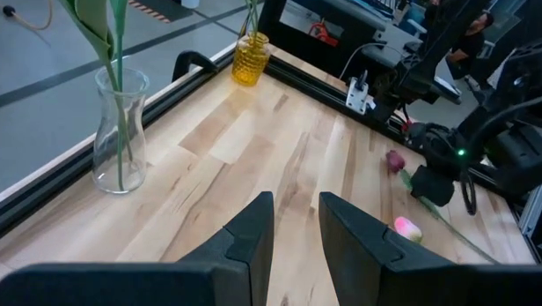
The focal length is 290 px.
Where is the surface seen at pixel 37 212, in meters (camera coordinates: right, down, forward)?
(-0.239, 0.061, 0.289)

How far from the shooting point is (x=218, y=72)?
608mm

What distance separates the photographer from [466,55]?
11.404ft

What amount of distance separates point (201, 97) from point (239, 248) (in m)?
0.495

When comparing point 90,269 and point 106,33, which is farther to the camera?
point 106,33

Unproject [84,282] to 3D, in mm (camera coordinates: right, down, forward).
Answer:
(-23, 16, 35)

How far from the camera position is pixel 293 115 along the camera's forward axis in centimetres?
59.9

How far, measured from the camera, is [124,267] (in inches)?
1.38

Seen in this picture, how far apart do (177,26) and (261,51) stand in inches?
93.88

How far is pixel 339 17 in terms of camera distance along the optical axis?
900mm

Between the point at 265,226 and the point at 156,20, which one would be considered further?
the point at 156,20

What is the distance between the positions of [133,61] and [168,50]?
347 millimetres

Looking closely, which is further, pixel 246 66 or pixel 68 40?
pixel 68 40

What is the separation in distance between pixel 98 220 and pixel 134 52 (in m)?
2.104

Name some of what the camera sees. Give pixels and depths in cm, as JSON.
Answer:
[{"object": "dark maroon tulip", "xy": [394, 160], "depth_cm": 58.9}]

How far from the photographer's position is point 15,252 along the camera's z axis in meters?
0.259

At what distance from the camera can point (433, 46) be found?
0.541m

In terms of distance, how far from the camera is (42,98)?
1.486 metres
